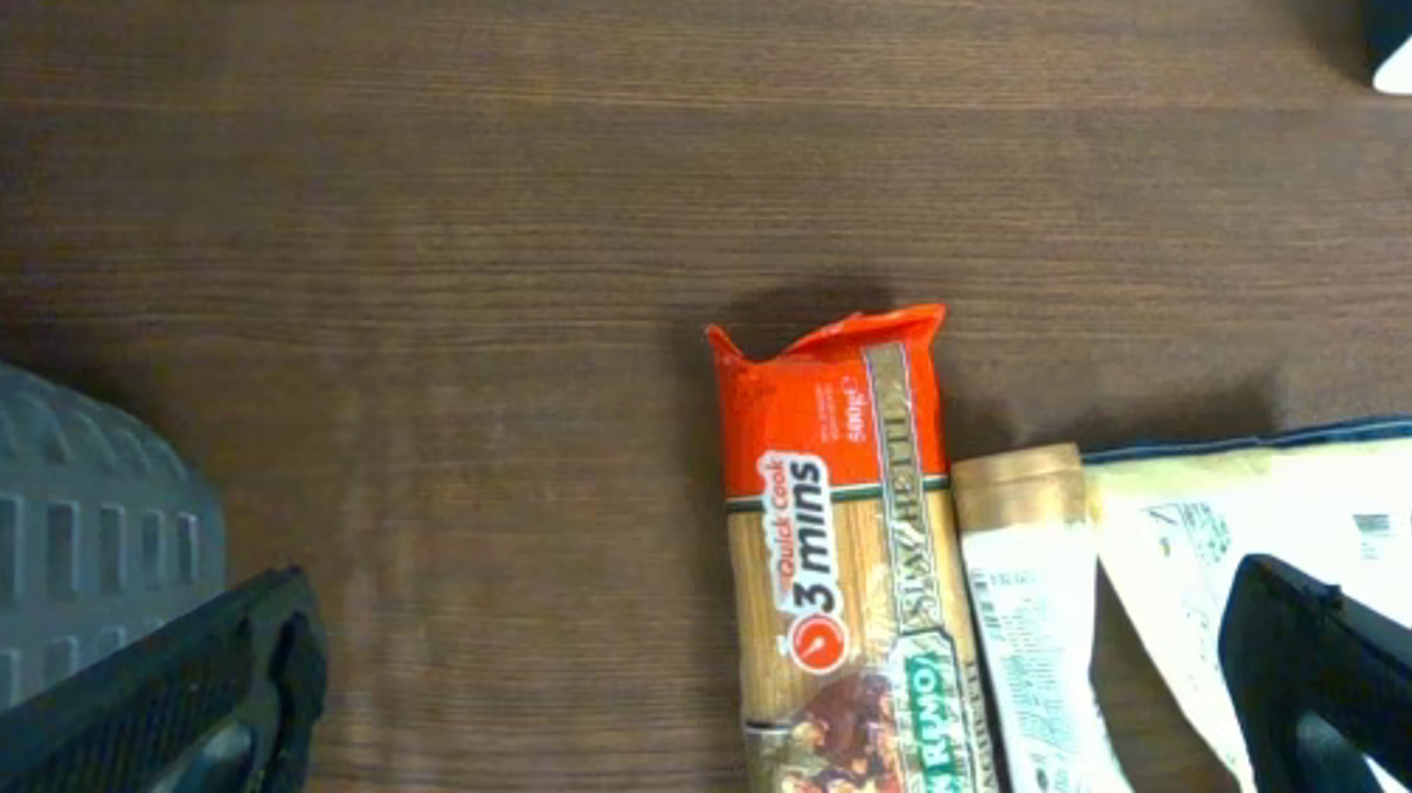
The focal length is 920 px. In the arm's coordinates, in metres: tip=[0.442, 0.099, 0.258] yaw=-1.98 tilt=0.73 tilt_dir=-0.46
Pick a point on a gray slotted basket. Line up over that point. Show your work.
Gray slotted basket: pixel (49, 516)
Where the gripper would land: (739, 565)
Gap right in the picture ≈ -0.179 m
Gap up in the picture ≈ 0.012 m
Picture right, in the arm's axes = (cos(yaw), sin(yaw)) = (cos(-1.98), sin(-1.98)) = (-0.398, -0.917)
Picture up, in the arm's axes = (-sin(yaw), cos(yaw)) = (0.917, -0.398)
Move = gap right · picture right + gap up · picture up = -0.179 · (-0.398, -0.917) + 0.012 · (0.917, -0.398) = (0.082, 0.159) m
Target = tip + move = (0.442, 0.099) + (0.082, 0.159) = (0.524, 0.258) m
Distance to move = √(0.082² + 0.159²) = 0.179 m
Lined up before moving (within 0.02 m)? 0.179 ≥ 0.02, so no
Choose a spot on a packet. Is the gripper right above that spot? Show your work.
Packet: pixel (862, 681)
Where the gripper would land: (739, 565)
Gap right in the picture ≈ 0.043 m
Gap up in the picture ≈ -0.038 m
Picture right, in the arm's axes = (cos(yaw), sin(yaw)) = (cos(-1.98), sin(-1.98)) = (-0.398, -0.917)
Picture up, in the arm's axes = (-sin(yaw), cos(yaw)) = (0.917, -0.398)
Move = gap right · picture right + gap up · picture up = 0.043 · (-0.398, -0.917) + (-0.038) · (0.917, -0.398) = (-0.052, -0.024) m
Target = tip + move = (0.442, 0.099) + (-0.052, -0.024) = (0.390, 0.075) m
Distance to move = √((-0.052)² + (-0.024)²) = 0.057 m
Lined up (within 0.02 m)? 0.057 ≥ 0.02, so no
